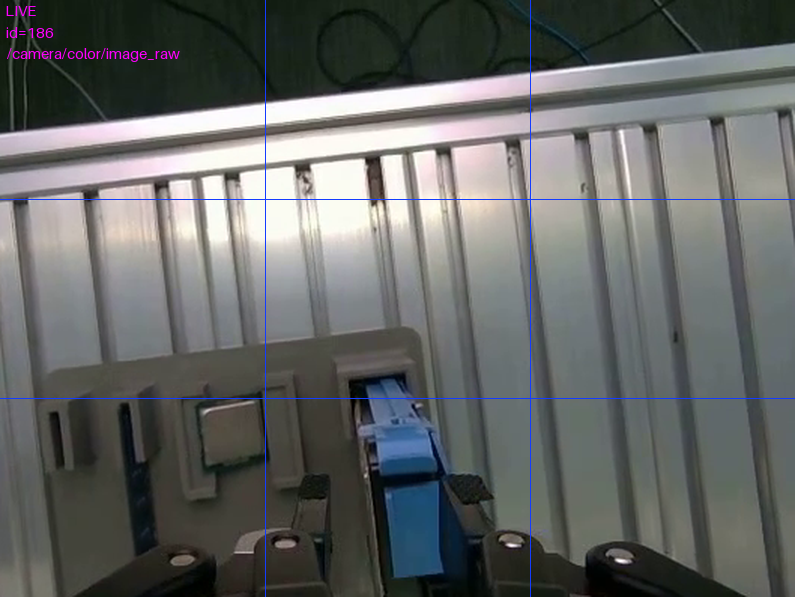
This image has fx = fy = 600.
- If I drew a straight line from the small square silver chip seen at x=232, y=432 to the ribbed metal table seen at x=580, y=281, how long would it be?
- About 21.0 cm.
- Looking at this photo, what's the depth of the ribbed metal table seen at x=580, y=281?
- Its depth is about 33.8 cm.
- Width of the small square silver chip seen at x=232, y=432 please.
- I'd estimate 3.3 cm.
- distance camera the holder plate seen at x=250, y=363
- Approximately 32.4 cm.
